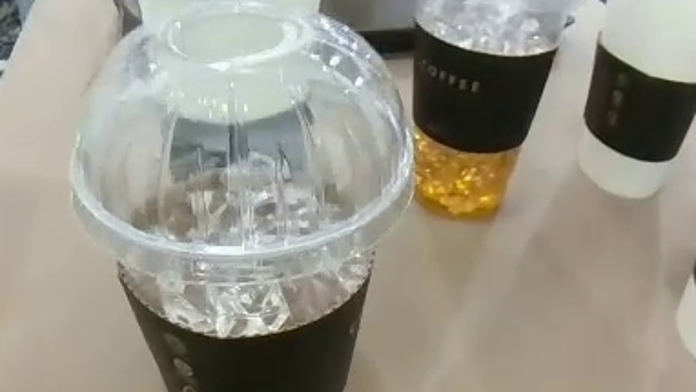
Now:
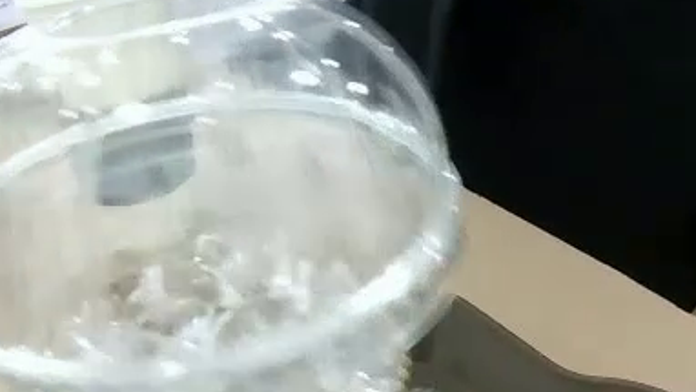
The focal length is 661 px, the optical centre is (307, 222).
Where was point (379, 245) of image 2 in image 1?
moved
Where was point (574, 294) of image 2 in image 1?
out of view
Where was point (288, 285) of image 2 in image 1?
moved
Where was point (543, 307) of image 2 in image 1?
out of view
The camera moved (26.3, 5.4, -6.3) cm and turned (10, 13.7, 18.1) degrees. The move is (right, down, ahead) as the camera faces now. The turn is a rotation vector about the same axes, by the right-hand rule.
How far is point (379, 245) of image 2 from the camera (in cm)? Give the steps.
Same point in image 1: it moved, so can't triangulate
Depth by eye ~ 8.8 cm
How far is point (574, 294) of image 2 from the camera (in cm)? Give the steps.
Same point in image 1: out of view, so can't triangulate
Depth by eye ~ 30.4 cm
